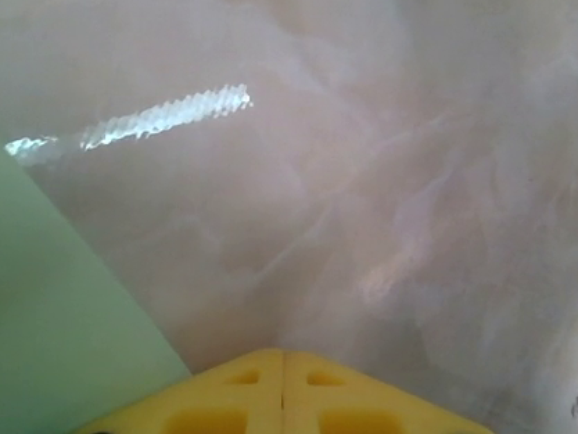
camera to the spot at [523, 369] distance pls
About 6.0 inches.

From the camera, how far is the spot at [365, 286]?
About 4.3 inches.

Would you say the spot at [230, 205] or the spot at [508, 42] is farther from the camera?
The spot at [508, 42].

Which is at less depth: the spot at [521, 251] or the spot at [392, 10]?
The spot at [392, 10].

